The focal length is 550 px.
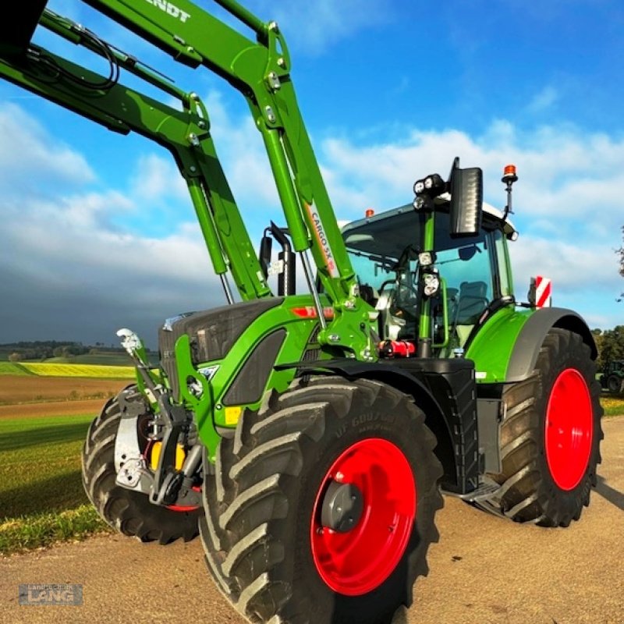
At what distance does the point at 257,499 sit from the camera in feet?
7.65

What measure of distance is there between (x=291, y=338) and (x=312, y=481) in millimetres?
1046

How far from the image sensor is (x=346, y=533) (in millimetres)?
2891

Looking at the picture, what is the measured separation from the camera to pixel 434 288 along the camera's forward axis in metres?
3.84

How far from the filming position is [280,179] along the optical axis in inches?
131

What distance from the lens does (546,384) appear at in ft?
13.8

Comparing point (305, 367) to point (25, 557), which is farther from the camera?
point (25, 557)

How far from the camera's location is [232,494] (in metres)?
2.42

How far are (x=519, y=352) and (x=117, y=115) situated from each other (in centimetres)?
326

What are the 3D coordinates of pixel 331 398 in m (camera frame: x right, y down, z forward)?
(0.09, 0.41, 2.64)

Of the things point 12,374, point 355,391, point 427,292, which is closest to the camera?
point 355,391

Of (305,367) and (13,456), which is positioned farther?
(13,456)

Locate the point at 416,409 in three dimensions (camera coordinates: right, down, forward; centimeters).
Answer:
(58, 53, 302)

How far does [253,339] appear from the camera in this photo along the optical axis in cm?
322

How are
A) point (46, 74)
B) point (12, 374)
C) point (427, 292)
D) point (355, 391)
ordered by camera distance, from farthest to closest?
point (12, 374) > point (427, 292) > point (46, 74) > point (355, 391)

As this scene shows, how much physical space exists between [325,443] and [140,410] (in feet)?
4.98

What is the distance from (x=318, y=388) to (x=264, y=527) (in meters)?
0.72

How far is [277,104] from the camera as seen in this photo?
10.9 ft

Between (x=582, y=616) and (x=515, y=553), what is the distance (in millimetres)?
851

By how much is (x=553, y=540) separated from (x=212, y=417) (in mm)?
2618

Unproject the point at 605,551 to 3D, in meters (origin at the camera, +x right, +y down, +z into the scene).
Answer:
(1.98, 1.61, 3.71)

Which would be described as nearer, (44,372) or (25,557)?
(25,557)

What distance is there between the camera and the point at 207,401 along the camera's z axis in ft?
9.99
